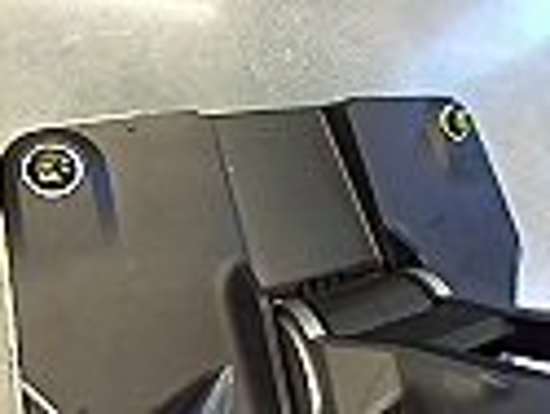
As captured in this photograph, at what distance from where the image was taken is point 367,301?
392 mm

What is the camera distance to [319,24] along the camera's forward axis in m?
0.913

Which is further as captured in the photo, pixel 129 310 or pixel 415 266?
pixel 415 266

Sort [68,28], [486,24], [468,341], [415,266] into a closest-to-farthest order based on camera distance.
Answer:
1. [468,341]
2. [415,266]
3. [68,28]
4. [486,24]

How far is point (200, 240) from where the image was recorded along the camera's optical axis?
440 millimetres

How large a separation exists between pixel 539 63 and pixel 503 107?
224 millimetres

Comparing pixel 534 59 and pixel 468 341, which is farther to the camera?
pixel 534 59

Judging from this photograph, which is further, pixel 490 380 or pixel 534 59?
pixel 534 59

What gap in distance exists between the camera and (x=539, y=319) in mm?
301

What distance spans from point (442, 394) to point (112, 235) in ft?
1.097

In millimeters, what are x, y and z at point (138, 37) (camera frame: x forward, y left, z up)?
(760, 256, 320)

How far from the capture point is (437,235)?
54.7 centimetres

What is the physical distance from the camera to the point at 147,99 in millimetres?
749

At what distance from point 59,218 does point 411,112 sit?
19.01 inches

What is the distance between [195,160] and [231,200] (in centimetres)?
6.1

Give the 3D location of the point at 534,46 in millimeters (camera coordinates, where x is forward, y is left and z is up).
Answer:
(1160, -769, 476)

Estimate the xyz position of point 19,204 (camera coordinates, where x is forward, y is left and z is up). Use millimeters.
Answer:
(397, 249, 2)

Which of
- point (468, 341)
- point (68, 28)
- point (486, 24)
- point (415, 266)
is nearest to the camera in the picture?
point (468, 341)

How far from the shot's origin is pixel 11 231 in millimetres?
391

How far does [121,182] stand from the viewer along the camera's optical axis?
17.08 inches

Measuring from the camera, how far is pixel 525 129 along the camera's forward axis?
110.0 centimetres

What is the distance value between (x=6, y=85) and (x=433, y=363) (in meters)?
0.764

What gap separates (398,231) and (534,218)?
0.768 metres
